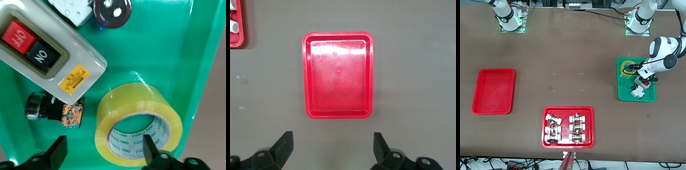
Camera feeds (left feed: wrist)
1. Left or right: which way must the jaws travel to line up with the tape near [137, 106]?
My answer: right.
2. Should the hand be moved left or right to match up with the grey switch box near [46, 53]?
The grey switch box near [46, 53]? left.
